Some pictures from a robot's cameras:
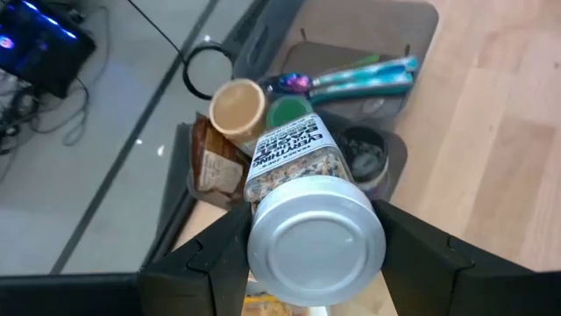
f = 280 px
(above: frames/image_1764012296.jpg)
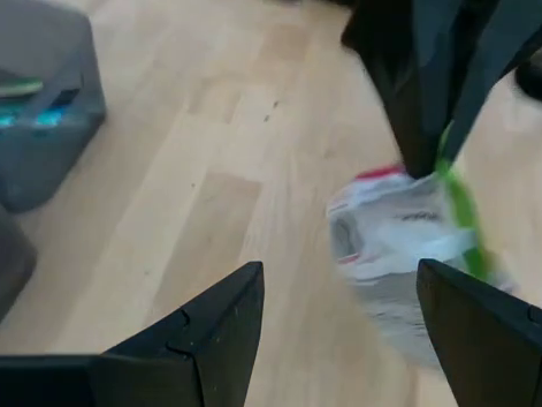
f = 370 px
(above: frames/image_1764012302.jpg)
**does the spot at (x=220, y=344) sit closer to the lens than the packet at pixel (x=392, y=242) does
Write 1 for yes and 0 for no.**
1

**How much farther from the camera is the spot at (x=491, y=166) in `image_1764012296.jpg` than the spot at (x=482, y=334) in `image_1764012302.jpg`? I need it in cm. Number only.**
23.0

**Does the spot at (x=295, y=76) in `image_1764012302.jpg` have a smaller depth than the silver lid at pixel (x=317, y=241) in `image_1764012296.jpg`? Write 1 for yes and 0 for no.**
0

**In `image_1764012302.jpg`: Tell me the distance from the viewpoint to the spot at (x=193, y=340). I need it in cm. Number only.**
6.3

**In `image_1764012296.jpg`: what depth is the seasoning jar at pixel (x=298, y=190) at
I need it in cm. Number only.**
8.2

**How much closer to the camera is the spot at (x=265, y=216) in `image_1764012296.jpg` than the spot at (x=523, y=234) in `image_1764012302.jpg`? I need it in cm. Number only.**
24.2

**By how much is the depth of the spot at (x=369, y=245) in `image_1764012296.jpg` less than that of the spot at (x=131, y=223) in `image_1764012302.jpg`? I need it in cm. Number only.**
21.0

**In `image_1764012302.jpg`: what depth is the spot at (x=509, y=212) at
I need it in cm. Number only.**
33.4

